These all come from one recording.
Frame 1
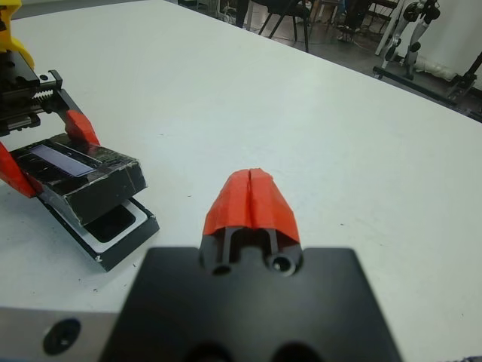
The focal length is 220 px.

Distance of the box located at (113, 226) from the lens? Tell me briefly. The depth is 168mm.
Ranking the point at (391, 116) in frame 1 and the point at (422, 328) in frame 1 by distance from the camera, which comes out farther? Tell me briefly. Probably the point at (391, 116) in frame 1.
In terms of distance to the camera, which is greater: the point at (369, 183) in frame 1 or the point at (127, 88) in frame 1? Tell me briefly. The point at (127, 88) in frame 1, by depth.
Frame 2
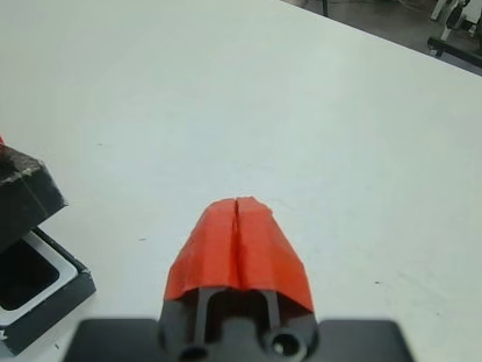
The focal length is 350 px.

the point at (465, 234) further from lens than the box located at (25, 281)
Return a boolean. true
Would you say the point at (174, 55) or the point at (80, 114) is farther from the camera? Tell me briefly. The point at (174, 55) is more distant.
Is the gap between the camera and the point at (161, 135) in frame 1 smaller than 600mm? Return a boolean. true
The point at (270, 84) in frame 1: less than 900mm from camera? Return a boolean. true
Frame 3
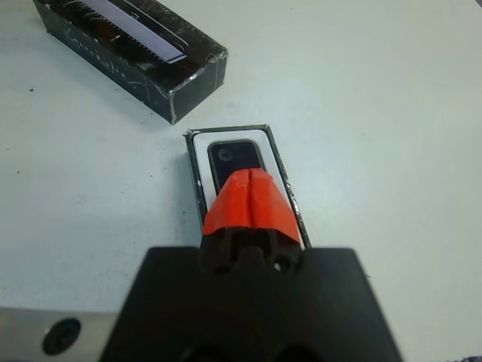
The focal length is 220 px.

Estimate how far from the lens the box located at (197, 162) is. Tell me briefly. Roughly 110mm from the viewpoint.
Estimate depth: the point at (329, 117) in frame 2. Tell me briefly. I'd say 350mm.
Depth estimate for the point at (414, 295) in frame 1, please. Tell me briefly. Close to 176mm.
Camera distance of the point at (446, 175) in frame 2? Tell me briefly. I'd estimate 302mm.
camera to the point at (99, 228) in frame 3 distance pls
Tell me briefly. Roughly 107mm.
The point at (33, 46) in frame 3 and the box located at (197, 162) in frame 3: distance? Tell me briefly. About 138mm, straight-line.
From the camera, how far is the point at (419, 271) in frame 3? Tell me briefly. The depth is 138mm.
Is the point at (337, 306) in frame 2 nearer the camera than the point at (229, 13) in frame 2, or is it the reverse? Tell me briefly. Should be the point at (337, 306) in frame 2.
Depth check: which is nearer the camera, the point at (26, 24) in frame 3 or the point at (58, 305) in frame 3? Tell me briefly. The point at (58, 305) in frame 3 is closer to the camera.
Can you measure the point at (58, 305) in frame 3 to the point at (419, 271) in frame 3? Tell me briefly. I get 191mm.
